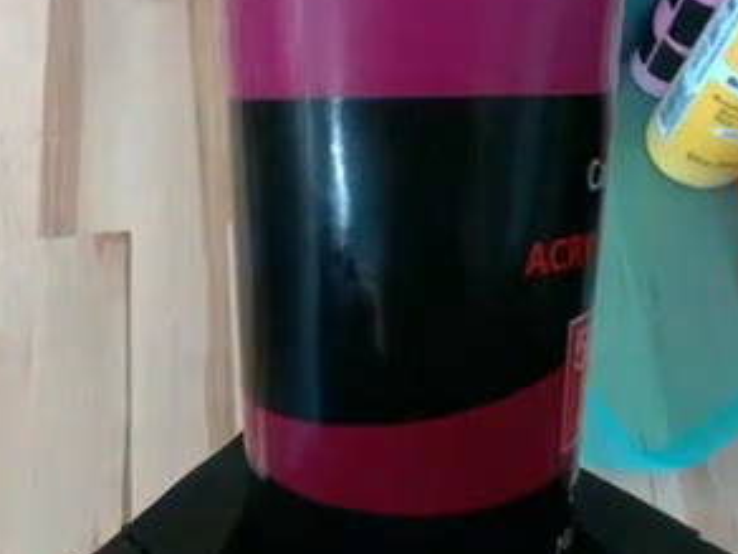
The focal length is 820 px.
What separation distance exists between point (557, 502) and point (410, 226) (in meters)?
0.031

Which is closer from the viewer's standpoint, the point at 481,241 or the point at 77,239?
the point at 481,241

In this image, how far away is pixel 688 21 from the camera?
1.169 ft

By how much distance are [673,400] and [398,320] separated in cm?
31.2

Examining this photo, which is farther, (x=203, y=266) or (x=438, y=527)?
(x=203, y=266)

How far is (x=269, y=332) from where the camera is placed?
68 millimetres

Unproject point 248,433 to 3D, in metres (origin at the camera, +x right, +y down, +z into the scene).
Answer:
(-0.012, 0.015, 0.078)

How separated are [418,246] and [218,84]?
14.15 inches

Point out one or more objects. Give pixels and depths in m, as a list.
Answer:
- magenta paint bottle (418, 241): 0.062 m

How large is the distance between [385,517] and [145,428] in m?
0.285

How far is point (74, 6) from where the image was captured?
0.417m

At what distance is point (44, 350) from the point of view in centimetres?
34.3

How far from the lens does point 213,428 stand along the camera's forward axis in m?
0.333

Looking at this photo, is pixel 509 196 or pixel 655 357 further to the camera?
pixel 655 357

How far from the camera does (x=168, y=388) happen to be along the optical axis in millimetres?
340

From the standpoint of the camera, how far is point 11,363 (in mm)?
341

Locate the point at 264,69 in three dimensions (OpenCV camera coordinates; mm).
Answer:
(-8, -16, 63)

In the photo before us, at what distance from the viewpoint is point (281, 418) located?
0.230 ft
